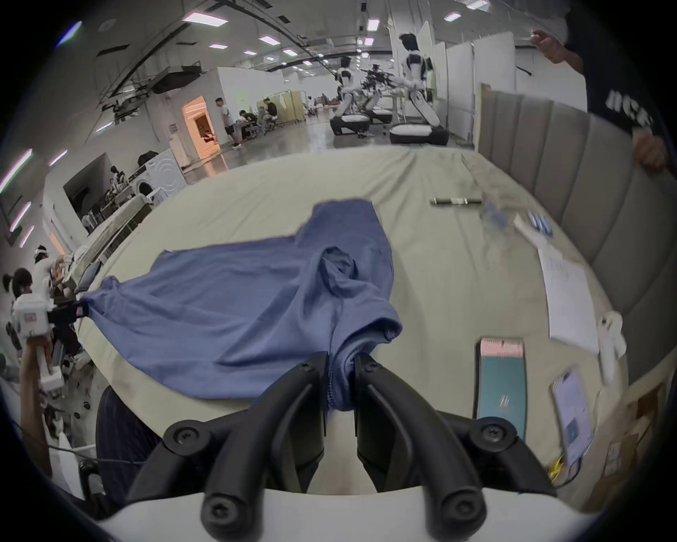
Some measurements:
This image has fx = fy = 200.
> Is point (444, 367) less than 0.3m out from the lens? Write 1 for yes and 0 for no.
1
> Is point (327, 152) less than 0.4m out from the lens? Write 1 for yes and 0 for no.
0
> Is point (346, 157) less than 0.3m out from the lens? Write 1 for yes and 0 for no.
0
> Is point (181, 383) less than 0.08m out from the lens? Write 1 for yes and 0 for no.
0
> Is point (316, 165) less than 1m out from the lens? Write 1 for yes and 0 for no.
1
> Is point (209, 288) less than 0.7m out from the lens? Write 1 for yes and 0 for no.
1
